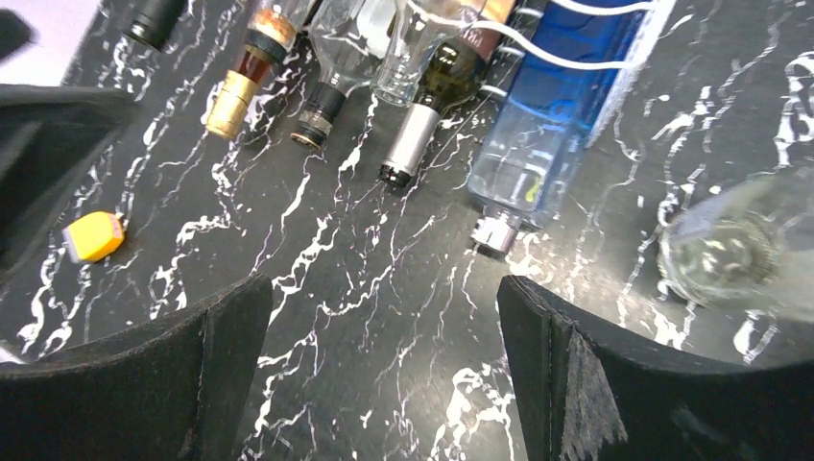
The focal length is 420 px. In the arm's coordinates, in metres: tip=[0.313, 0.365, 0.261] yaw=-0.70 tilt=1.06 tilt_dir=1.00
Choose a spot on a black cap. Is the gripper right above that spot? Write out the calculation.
Black cap: at (396, 178)
Where the gripper would land: (455, 296)
Offset right in the picture ≈ -0.040 m
Offset up in the picture ≈ 0.097 m
Picture right, in the arm's axes = (cos(yaw), sin(yaw)) = (cos(-0.70), sin(-0.70)) = (0.765, -0.644)
Picture up, in the arm's axes = (-sin(yaw), cos(yaw)) = (0.644, 0.765)
Move = offset right × picture right + offset up × picture up = -0.040 × (0.765, -0.644) + 0.097 × (0.644, 0.765) = (0.032, 0.100) m
New position = tip + move = (0.313, 0.365) + (0.032, 0.100) = (0.345, 0.465) m
Distance to move = √(0.032² + 0.100²) = 0.105 m
Lined up (within 0.02 m)? 0.105 ≥ 0.02, so no
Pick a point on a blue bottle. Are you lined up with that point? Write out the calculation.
Blue bottle: at (527, 160)
Where the gripper would land: (455, 296)
Offset right in the picture ≈ 0.065 m
Offset up in the picture ≈ 0.100 m
Picture right, in the arm's axes = (cos(yaw), sin(yaw)) = (cos(-0.70), sin(-0.70)) = (0.765, -0.644)
Picture up, in the arm's axes = (-sin(yaw), cos(yaw)) = (0.644, 0.765)
Move = offset right × picture right + offset up × picture up = 0.065 × (0.765, -0.644) + 0.100 × (0.644, 0.765) = (0.114, 0.035) m
New position = tip + move = (0.313, 0.365) + (0.114, 0.035) = (0.427, 0.400) m
Distance to move = √(0.114² + 0.035²) = 0.119 m
Lined up (within 0.02 m)? 0.119 ≥ 0.02, so no
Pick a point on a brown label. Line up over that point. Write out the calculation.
Brown label: at (482, 38)
Where the gripper would land: (455, 296)
Offset right in the picture ≈ 0.036 m
Offset up in the picture ≈ 0.201 m
Picture right, in the arm's axes = (cos(yaw), sin(yaw)) = (cos(-0.70), sin(-0.70)) = (0.765, -0.644)
Picture up, in the arm's axes = (-sin(yaw), cos(yaw)) = (0.644, 0.765)
Move = offset right × picture right + offset up × picture up = 0.036 × (0.765, -0.644) + 0.201 × (0.644, 0.765) = (0.157, 0.131) m
New position = tip + move = (0.313, 0.365) + (0.157, 0.131) = (0.470, 0.496) m
Distance to move = √(0.157² + 0.131²) = 0.204 m
Already lined up (within 0.02 m)? 0.204 ≥ 0.02, so no
